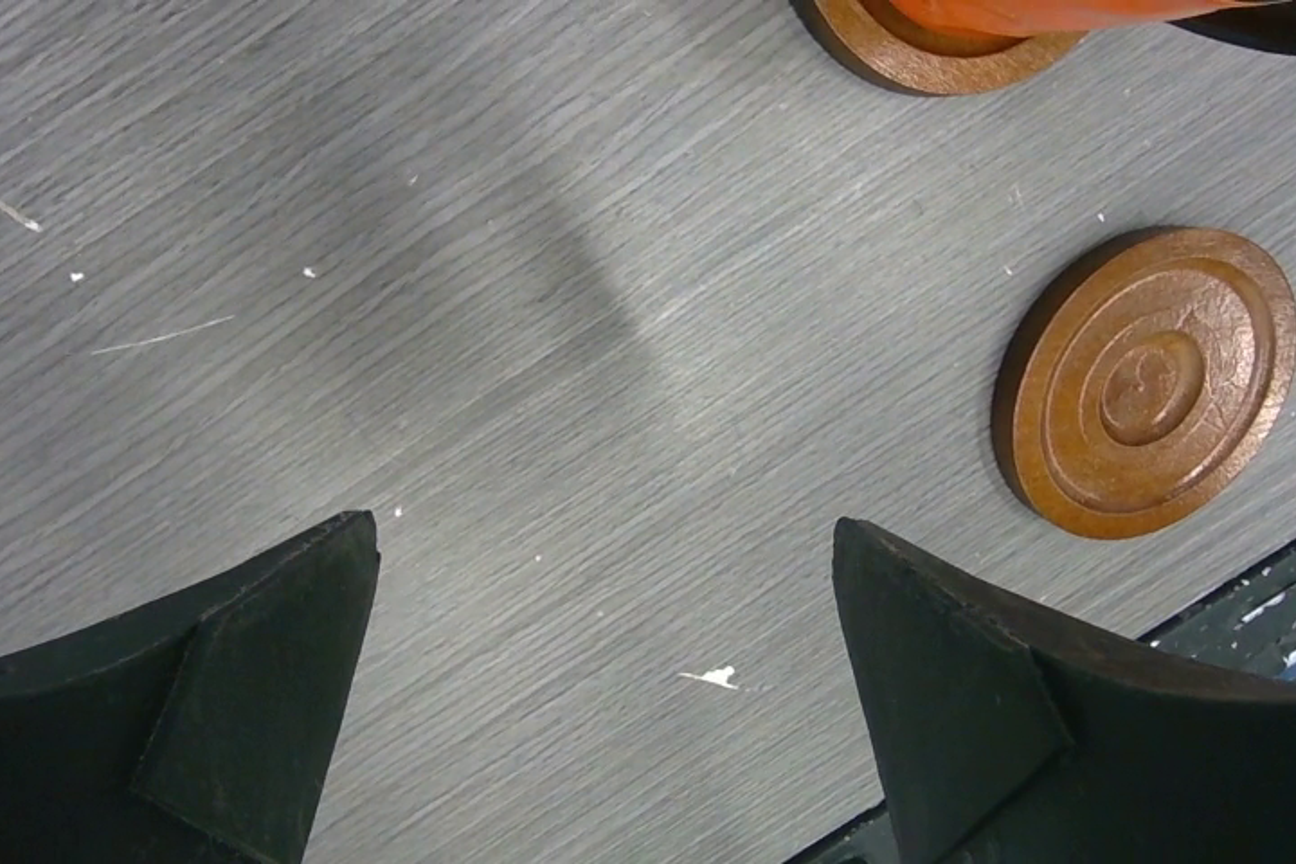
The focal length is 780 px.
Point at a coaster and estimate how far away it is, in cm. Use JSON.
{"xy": [1147, 364], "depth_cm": 25.9}
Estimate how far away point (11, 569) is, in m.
0.215
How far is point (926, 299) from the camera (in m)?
0.243
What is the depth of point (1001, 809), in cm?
8.5
